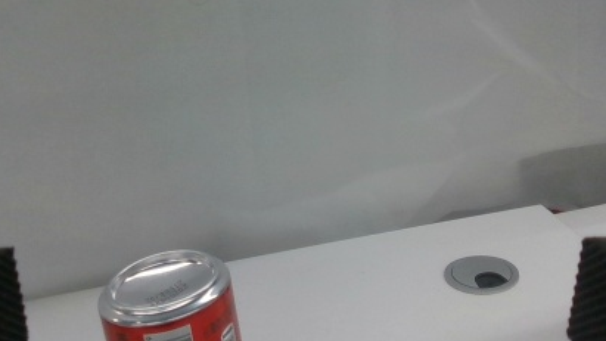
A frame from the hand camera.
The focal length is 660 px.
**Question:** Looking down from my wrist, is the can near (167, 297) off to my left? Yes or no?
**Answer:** yes

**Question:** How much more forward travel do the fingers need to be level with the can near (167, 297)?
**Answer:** approx. 12.9 centimetres

